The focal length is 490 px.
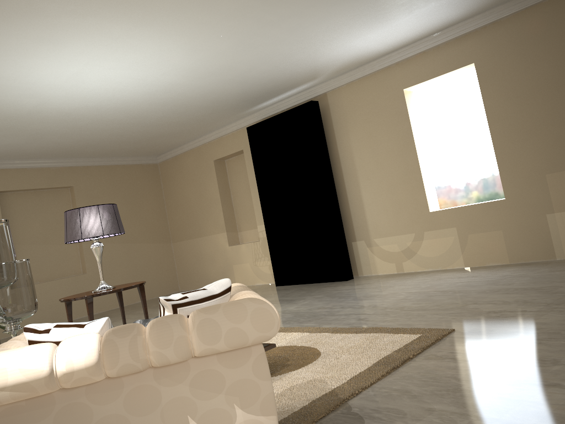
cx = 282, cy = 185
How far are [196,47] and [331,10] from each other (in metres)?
1.17

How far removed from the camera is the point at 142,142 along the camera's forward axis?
7.28 metres

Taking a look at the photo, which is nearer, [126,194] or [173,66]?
[173,66]

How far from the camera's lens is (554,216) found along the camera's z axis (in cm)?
432

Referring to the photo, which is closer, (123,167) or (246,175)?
(246,175)

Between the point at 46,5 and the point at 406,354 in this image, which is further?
the point at 46,5

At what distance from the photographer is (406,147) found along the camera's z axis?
526 cm

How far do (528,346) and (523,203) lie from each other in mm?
2592

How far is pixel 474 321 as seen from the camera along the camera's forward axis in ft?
9.25

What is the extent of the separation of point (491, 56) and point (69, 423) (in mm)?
4557

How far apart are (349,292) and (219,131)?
3.53 metres

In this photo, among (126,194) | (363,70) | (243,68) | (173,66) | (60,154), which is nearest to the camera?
(173,66)

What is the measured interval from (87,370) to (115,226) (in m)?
2.84

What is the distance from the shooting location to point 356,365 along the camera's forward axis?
2.38m

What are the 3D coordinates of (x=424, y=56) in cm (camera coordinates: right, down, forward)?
(147, -133, 505)

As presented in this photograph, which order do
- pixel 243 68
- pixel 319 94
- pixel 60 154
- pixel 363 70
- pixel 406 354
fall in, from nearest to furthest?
pixel 406 354 → pixel 243 68 → pixel 363 70 → pixel 319 94 → pixel 60 154

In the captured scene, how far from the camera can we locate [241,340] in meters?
1.34

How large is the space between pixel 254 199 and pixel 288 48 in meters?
2.82

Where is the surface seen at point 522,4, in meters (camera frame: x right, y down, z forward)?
(2.13, -1.61, 4.34)

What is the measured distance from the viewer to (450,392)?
1857mm

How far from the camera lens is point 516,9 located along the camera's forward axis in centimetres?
438

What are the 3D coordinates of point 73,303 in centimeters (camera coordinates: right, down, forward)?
(-302, 171, 707)

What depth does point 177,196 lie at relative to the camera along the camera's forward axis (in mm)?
8224
